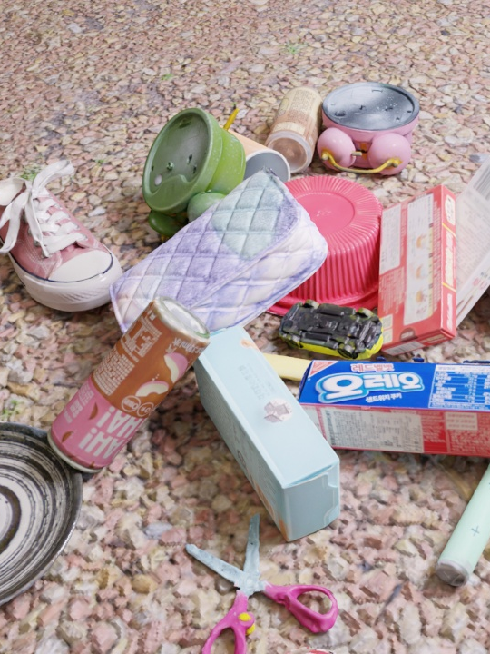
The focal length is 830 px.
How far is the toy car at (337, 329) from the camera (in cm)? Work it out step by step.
Opposite edges: (280, 324), (383, 341)
Actual size ~ 9.7 cm
Size in pixels = sqrt((383 - 280)**2 + (341 - 324)**2) = 104 px
Distance = focal length * actual size / size in pixels = 830 * 9.7 / 104 = 77.4 cm
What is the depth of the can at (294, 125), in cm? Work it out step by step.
Opposite edges: (317, 90), (290, 171)
Actual size ~ 10.3 cm
Size in pixels = sqrt((317 - 290)**2 + (171 - 90)**2) = 85 px
Distance = focal length * actual size / size in pixels = 830 * 10.3 / 85 = 100.6 cm
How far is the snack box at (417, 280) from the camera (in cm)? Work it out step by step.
Opposite edges: (416, 197), (417, 349)
Actual size ~ 14.3 cm
Size in pixels = sqrt((417 - 416)**2 + (349 - 197)**2) = 152 px
Distance = focal length * actual size / size in pixels = 830 * 14.3 / 152 = 78.1 cm
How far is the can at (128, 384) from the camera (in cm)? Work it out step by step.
Opposite edges: (189, 311), (65, 461)
Actual size ~ 15.6 cm
Size in pixels = sqrt((189 - 65)**2 + (461 - 311)**2) = 195 px
Distance = focal length * actual size / size in pixels = 830 * 15.6 / 195 = 66.4 cm
